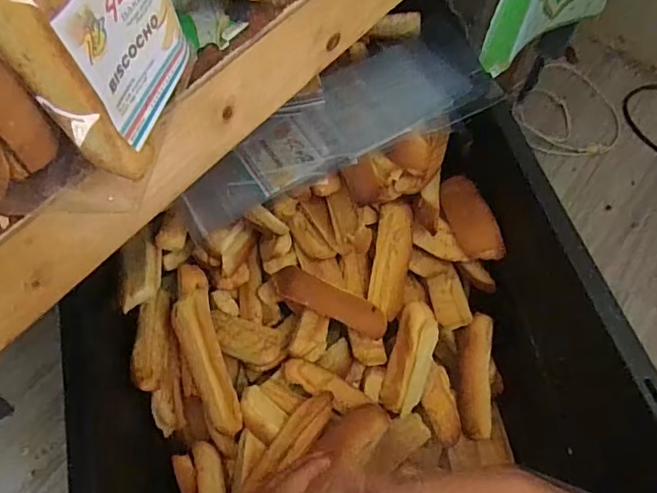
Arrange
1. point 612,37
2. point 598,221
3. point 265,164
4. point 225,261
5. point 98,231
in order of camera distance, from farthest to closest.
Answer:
point 612,37, point 598,221, point 225,261, point 265,164, point 98,231

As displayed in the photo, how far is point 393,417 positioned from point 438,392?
60mm

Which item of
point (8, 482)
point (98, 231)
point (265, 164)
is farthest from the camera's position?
point (8, 482)

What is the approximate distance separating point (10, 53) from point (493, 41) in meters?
0.598

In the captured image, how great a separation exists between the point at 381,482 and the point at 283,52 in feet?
1.067

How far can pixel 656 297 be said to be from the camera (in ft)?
2.820

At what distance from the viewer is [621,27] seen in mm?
1056

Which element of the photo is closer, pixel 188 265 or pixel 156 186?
pixel 156 186

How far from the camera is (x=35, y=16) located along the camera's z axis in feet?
0.558

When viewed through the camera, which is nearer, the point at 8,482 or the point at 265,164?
the point at 265,164

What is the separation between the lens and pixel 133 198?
0.947 feet

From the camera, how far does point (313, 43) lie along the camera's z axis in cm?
34.0

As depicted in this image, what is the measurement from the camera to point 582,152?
97.9 centimetres

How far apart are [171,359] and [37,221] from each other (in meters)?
0.340

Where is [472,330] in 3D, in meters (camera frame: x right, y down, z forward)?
(0.172, 0.100, 0.630)

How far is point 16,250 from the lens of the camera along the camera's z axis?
246mm

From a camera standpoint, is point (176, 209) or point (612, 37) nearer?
point (176, 209)

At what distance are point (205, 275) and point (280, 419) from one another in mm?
186

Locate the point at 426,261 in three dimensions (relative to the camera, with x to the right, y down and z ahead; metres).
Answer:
(0.117, 0.018, 0.626)

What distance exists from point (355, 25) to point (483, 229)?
313 mm

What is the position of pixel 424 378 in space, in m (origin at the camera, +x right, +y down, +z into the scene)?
(0.113, 0.156, 0.621)

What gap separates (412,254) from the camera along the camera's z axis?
24.75 inches

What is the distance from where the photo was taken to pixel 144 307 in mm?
558
